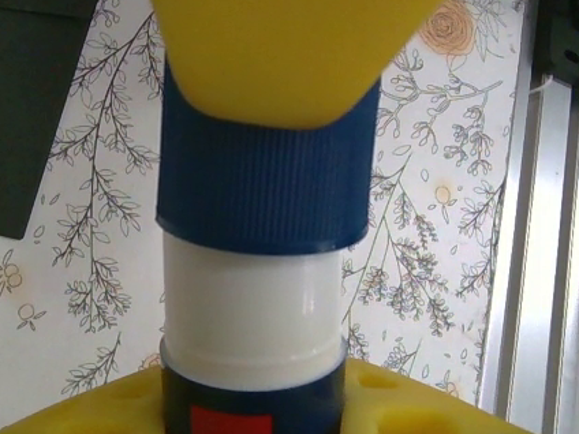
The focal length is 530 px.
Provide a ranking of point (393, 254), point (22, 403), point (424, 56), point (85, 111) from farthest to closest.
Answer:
point (424, 56) → point (393, 254) → point (85, 111) → point (22, 403)

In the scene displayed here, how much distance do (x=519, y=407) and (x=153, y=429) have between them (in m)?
0.252

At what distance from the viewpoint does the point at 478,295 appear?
275 millimetres

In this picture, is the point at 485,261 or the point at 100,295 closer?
the point at 100,295

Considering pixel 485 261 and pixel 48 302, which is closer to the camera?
pixel 48 302

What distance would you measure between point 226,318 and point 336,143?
2.3 centimetres

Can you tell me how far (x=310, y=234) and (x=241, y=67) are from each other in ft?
0.071

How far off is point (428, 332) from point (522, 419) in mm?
67

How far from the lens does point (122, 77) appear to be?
0.725ft

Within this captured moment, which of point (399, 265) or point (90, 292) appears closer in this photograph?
point (90, 292)

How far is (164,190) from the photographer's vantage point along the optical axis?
62 millimetres

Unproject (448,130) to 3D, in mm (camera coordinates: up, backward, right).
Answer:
(45, -284, 82)

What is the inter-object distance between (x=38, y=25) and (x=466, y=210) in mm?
220

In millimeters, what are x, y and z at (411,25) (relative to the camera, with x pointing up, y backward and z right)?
(15, -42, 10)

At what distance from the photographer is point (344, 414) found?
0.074 meters

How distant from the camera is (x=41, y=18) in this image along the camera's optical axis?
210 mm

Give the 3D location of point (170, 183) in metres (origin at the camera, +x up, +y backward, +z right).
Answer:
(0.004, -0.061, -0.014)

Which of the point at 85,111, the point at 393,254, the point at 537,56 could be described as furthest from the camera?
the point at 537,56

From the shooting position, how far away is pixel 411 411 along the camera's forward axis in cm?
7.5

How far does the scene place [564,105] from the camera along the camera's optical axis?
0.319 m

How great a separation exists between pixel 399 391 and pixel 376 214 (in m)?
0.183

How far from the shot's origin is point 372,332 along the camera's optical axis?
25.0cm

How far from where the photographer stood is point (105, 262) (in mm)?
208
